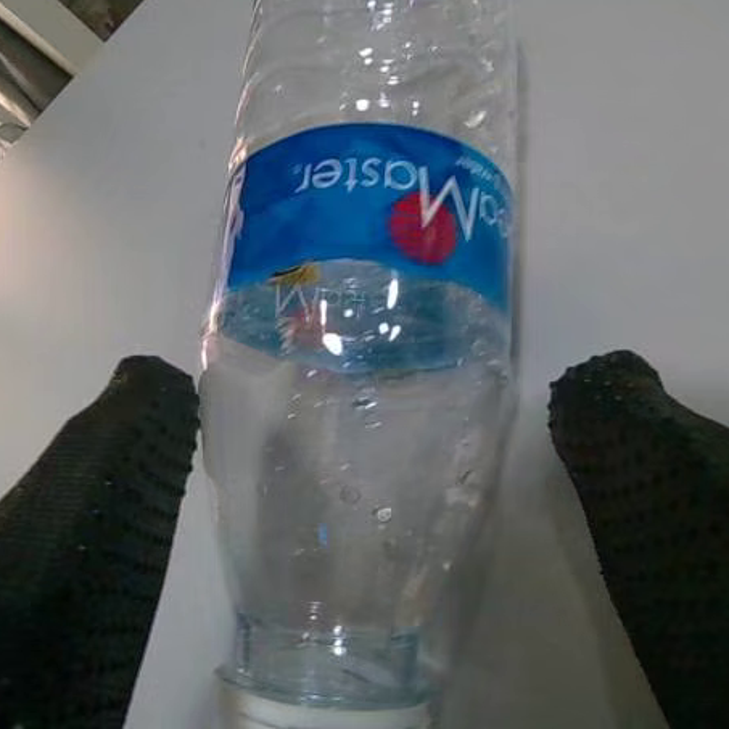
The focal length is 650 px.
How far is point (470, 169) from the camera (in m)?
0.10
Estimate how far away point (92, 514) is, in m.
0.07
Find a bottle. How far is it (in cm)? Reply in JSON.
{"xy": [359, 395], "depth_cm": 9.4}
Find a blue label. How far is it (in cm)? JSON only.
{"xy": [395, 197], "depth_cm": 9.9}
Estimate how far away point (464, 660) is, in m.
0.09
